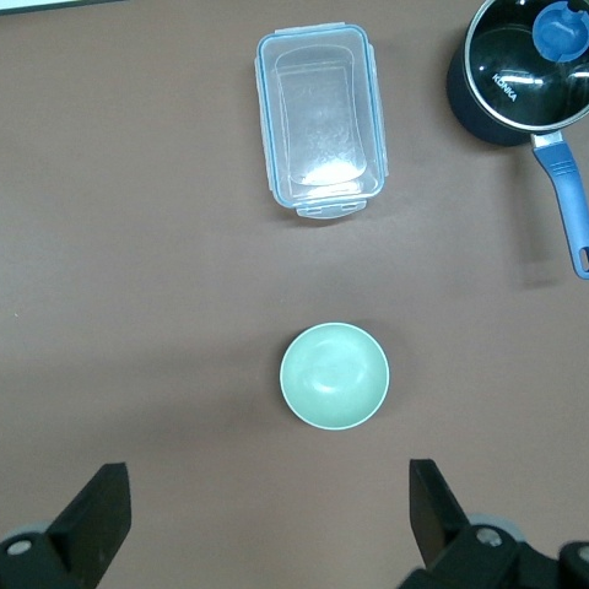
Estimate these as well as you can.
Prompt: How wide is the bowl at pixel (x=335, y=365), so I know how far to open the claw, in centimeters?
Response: Just about 13.9 centimeters.

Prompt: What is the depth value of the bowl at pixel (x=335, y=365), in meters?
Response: 0.629 meters, roughly.

